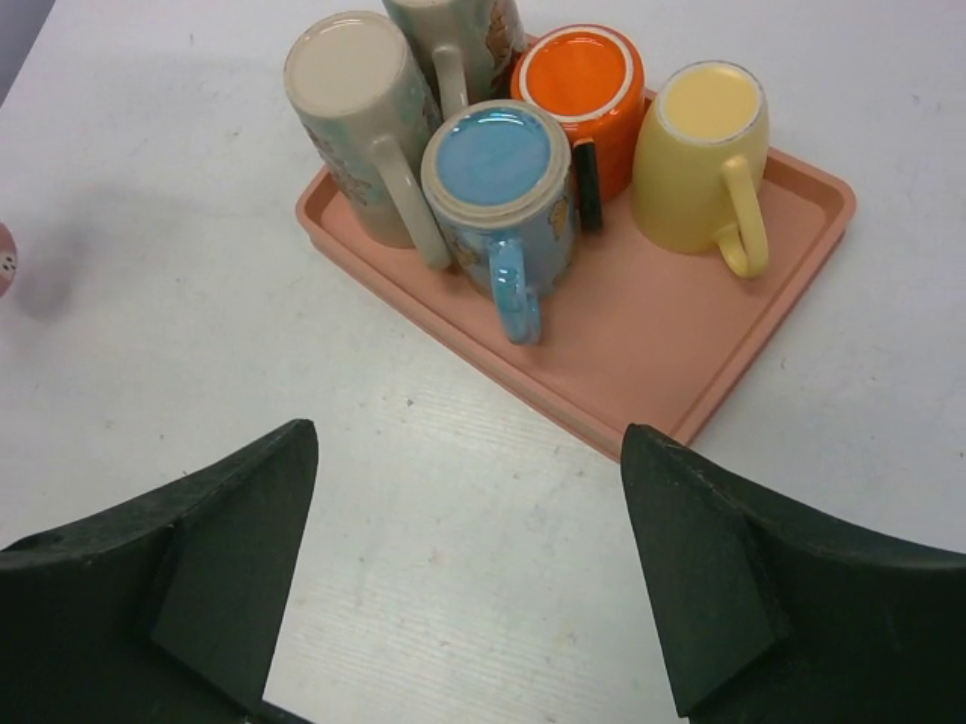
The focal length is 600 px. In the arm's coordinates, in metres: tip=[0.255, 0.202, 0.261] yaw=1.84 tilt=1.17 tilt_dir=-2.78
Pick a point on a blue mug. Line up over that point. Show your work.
Blue mug: at (498, 180)
Going straight down, the gripper lands at: (555, 499)
Offset right in the picture ≈ -0.015 m
Offset up in the picture ≈ 0.161 m
Picture right, in the arm's axes = (cos(yaw), sin(yaw)) = (cos(1.84), sin(1.84)) = (-0.266, 0.964)
Picture up, in the arm's axes = (-sin(yaw), cos(yaw)) = (-0.964, -0.266)
Move = offset right · picture right + offset up · picture up = -0.015 · (-0.266, 0.964) + 0.161 · (-0.964, -0.266) = (-0.151, -0.057) m
New position = tip + move = (0.255, 0.202) + (-0.151, -0.057) = (0.104, 0.145) m
Length of the move = √((-0.151)² + (-0.057)²) = 0.161 m
Lined up already (within 0.02 m)? 0.161 ≥ 0.02, so no
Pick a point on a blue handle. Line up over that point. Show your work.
Blue handle: at (518, 305)
Going straight down, the gripper lands at: (555, 499)
Offset right in the picture ≈ -0.009 m
Offset up in the picture ≈ 0.099 m
Picture right, in the arm's axes = (cos(yaw), sin(yaw)) = (cos(1.84), sin(1.84)) = (-0.266, 0.964)
Picture up, in the arm's axes = (-sin(yaw), cos(yaw)) = (-0.964, -0.266)
Move = offset right · picture right + offset up · picture up = -0.009 · (-0.266, 0.964) + 0.099 · (-0.964, -0.266) = (-0.093, -0.035) m
New position = tip + move = (0.255, 0.202) + (-0.093, -0.035) = (0.162, 0.167) m
Length of the move = √((-0.093)² + (-0.035)²) = 0.099 m
Lined up already (within 0.02 m)? 0.099 ≥ 0.02, so no
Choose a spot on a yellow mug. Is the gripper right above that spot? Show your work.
Yellow mug: at (702, 139)
Going straight down, the gripper lands at: (555, 499)
Offset right in the picture ≈ 0.094 m
Offset up in the picture ≈ 0.179 m
Picture right, in the arm's axes = (cos(yaw), sin(yaw)) = (cos(1.84), sin(1.84)) = (-0.266, 0.964)
Picture up, in the arm's axes = (-sin(yaw), cos(yaw)) = (-0.964, -0.266)
Move = offset right · picture right + offset up · picture up = 0.094 · (-0.266, 0.964) + 0.179 · (-0.964, -0.266) = (-0.198, 0.043) m
New position = tip + move = (0.255, 0.202) + (-0.198, 0.043) = (0.057, 0.245) m
Length of the move = √((-0.198)² + 0.043²) = 0.203 m
Lined up (within 0.02 m)? 0.203 ≥ 0.02, so no
